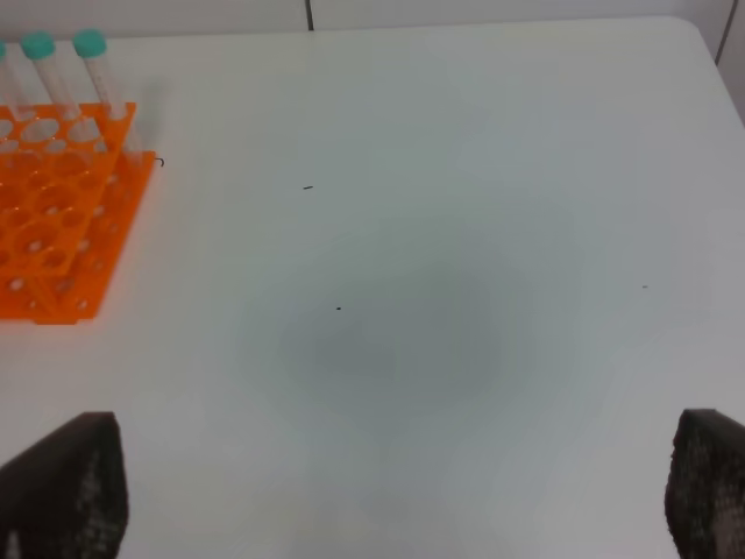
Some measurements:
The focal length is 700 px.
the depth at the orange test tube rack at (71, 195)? 0.488 metres.
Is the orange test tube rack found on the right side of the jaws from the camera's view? No.
